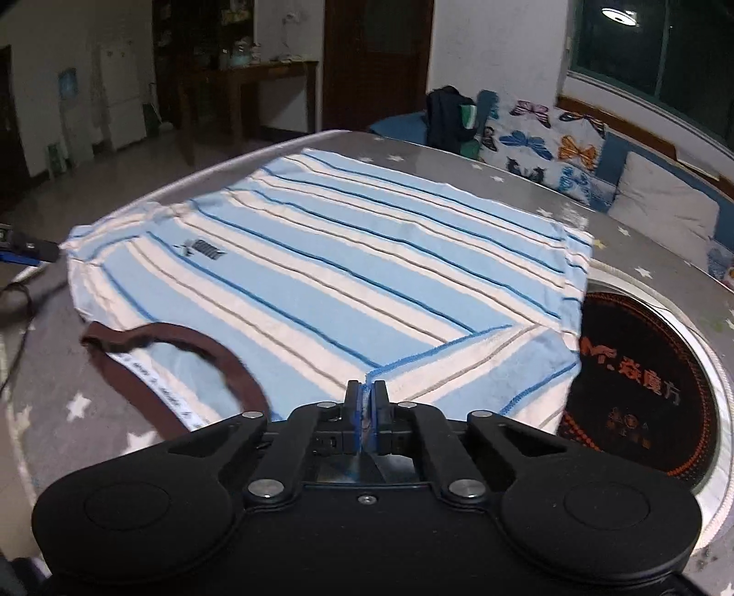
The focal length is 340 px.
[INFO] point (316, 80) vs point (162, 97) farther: Point (162, 97).
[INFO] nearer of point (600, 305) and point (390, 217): Point (600, 305).
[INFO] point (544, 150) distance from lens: 134.3 cm.
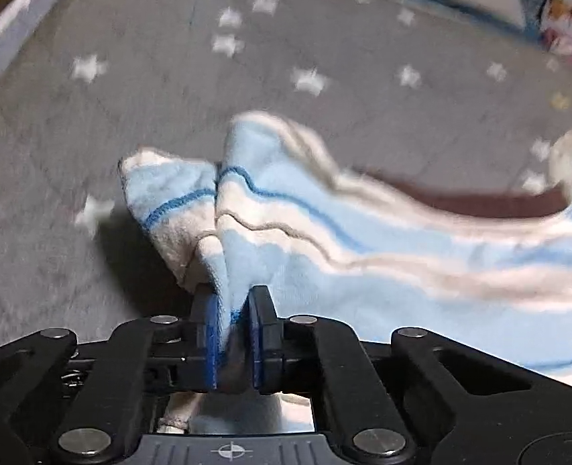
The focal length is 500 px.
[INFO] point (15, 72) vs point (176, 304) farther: Point (15, 72).
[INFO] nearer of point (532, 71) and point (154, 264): Point (154, 264).
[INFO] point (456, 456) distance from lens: 6.1 cm.
